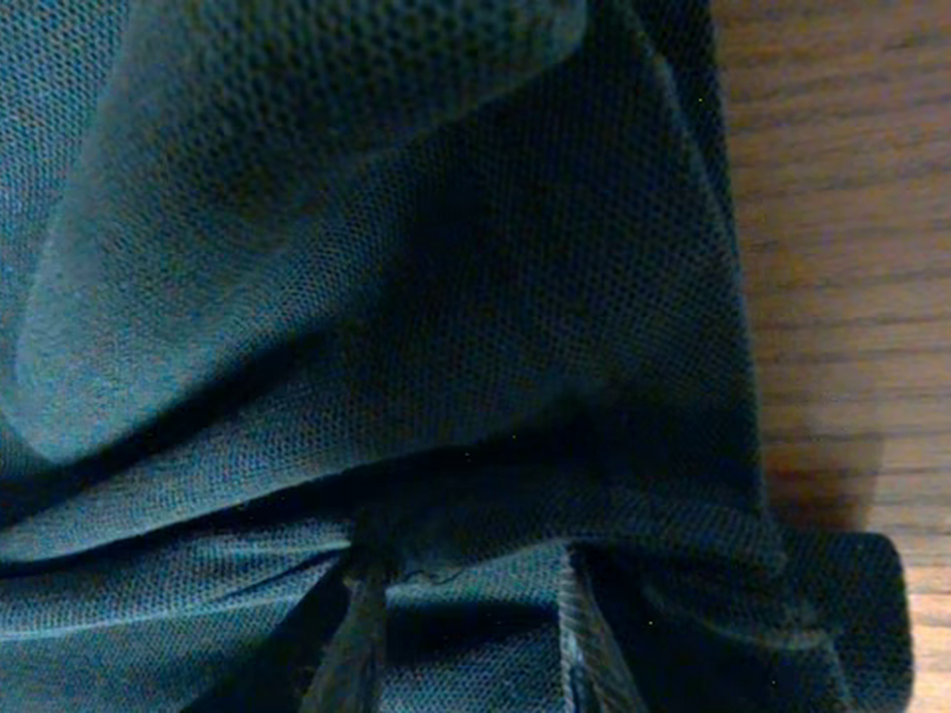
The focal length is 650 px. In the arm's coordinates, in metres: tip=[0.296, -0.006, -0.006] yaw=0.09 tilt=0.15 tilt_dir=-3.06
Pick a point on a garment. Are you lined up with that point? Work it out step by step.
Garment: pixel (304, 442)
Going straight down, the gripper lands at: (470, 588)
Gap right in the image ≈ -0.022 m
Gap up in the image ≈ 0.024 m
Image right, in the arm's axes = (cos(yaw), sin(yaw)) = (cos(0.09), sin(0.09)) = (0.996, 0.090)
Image up, in the arm's axes = (-sin(yaw), cos(yaw)) = (-0.090, 0.996)
Move = gap right × image right + gap up × image up = -0.022 × (0.996, 0.090) + 0.024 × (-0.090, 0.996) = (-0.024, 0.022) m
Goal = tip + move = (0.296, -0.006) + (-0.024, 0.022) = (0.272, 0.016) m
Distance to move = √((-0.024)² + 0.022²) = 0.033 m
Lined up (within 0.02 m)? 0.033 ≥ 0.02, so no
